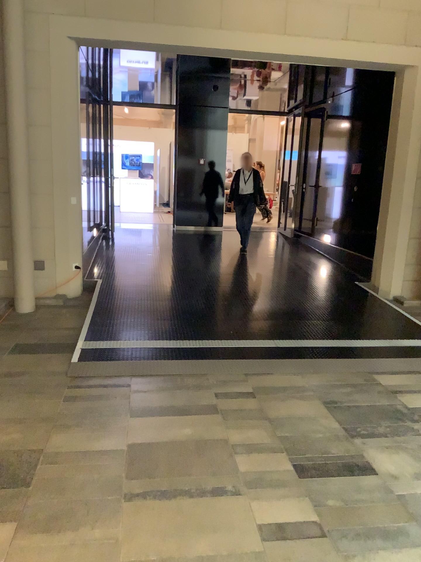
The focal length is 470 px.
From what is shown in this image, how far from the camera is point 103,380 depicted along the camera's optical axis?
355 cm

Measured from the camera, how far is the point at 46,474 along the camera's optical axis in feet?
7.91

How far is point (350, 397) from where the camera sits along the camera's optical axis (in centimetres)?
343

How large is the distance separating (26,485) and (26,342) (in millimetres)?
2112

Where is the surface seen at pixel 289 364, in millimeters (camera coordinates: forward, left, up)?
(4020, -668, -728)

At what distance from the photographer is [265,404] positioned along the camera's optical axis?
3.28 meters

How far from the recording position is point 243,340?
4.43 metres

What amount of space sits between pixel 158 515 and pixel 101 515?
258 mm

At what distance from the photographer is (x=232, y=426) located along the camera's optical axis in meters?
2.96

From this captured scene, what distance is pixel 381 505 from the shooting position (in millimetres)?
2291

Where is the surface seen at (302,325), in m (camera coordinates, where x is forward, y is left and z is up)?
(4.86, -0.94, -0.47)

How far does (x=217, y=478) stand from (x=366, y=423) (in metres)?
1.17

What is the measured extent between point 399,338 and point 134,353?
102 inches

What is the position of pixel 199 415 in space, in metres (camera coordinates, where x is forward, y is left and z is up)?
(3.08, 0.08, -0.89)

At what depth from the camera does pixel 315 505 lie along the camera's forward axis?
2266mm

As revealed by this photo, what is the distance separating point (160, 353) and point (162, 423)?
1.17 m

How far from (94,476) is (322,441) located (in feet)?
4.39

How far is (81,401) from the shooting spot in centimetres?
319
